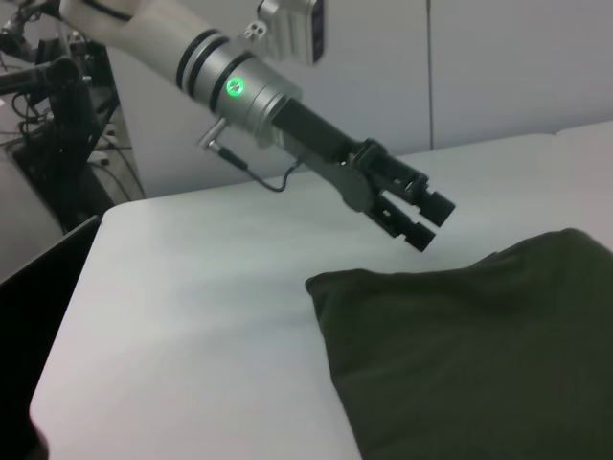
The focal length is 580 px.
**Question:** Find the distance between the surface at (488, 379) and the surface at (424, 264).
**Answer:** 15.1 centimeters

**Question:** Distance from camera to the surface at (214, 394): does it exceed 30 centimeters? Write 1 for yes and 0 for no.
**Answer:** 1

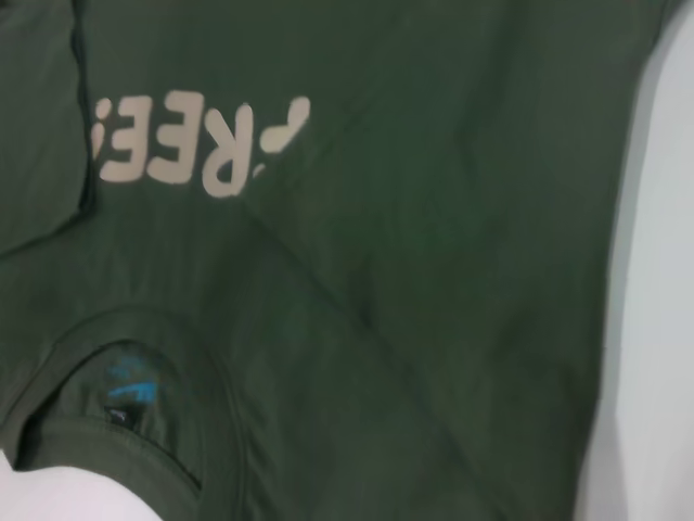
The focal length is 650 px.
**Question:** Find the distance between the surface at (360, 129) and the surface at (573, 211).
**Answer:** 11.1 centimeters

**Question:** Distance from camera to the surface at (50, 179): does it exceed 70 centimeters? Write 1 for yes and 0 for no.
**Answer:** 0

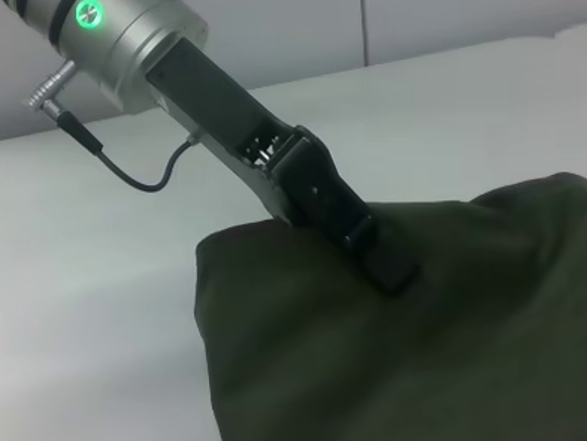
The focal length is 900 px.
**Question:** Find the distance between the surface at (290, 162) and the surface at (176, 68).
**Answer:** 6.5 centimeters

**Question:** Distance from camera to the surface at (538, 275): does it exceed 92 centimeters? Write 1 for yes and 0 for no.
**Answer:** 0

